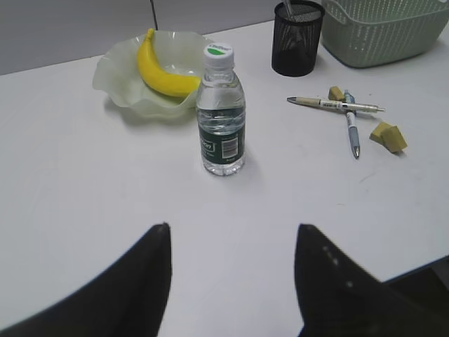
<question>I need the approach-axis distance from the fingertips to the bottle @ x=221, y=119.
A: 10.8 in
B: 5.8 in</question>
<answer>A</answer>
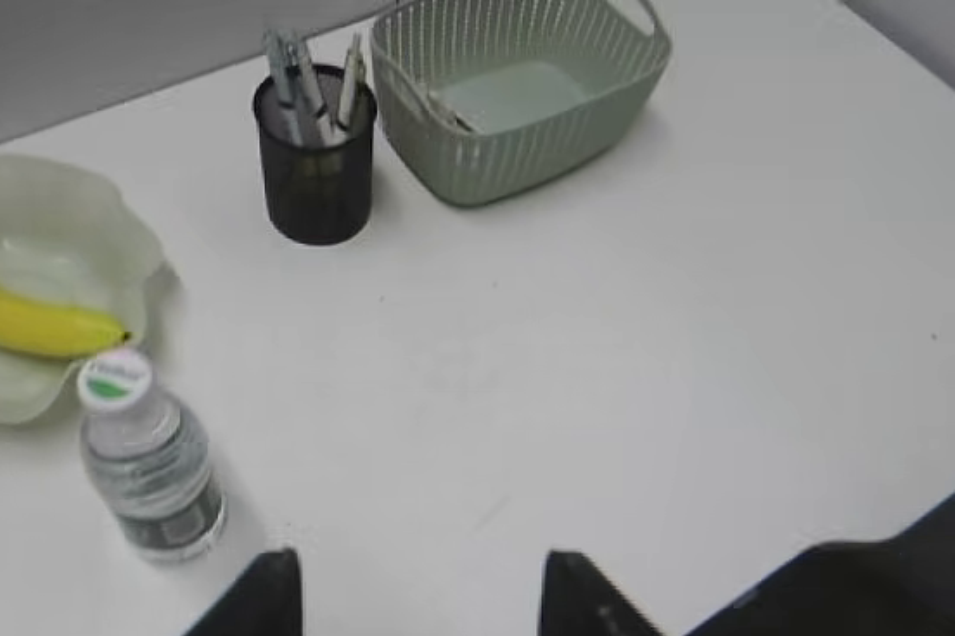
<question>I need the approach-axis distance from the fingertips to the bottle @ x=153, y=457.
A: 10.0 in
B: 6.1 in</question>
<answer>A</answer>
